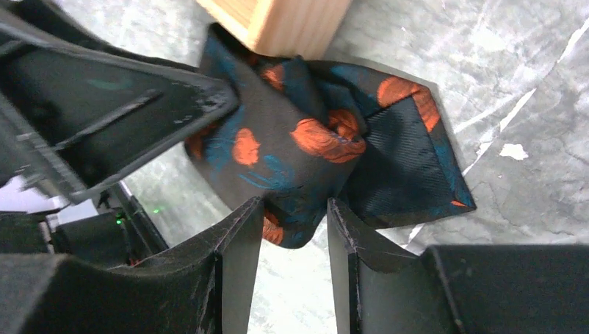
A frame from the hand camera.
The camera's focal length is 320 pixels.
(1) does the camera sit more than 20 cm from point (139,115)
Solution: No.
(2) What depth would a depth sensor at the camera report for point (122,171) in cm?
Solution: 14.7
(3) How far away does point (51,96) sit from the point where this was shot in cm?
Solution: 13.7
(4) Determine whether point (344,197) or point (151,193) is closer to the camera.
Solution: point (344,197)
